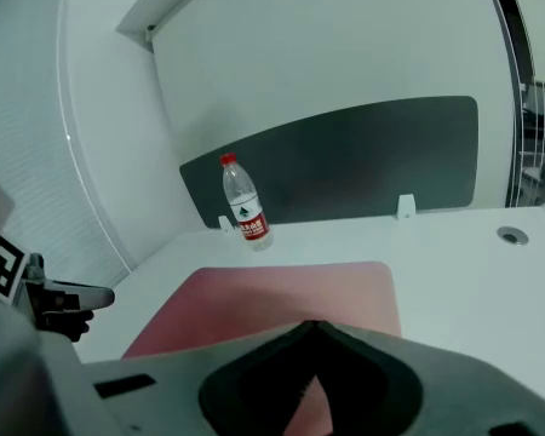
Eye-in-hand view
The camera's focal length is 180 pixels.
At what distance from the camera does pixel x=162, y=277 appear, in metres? 0.485m
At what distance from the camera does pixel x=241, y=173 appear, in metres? 0.377m
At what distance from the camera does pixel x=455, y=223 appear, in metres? 0.257m
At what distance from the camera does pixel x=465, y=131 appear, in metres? 0.209m
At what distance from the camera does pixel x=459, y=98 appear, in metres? 0.193m
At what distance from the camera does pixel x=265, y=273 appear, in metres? 0.341m
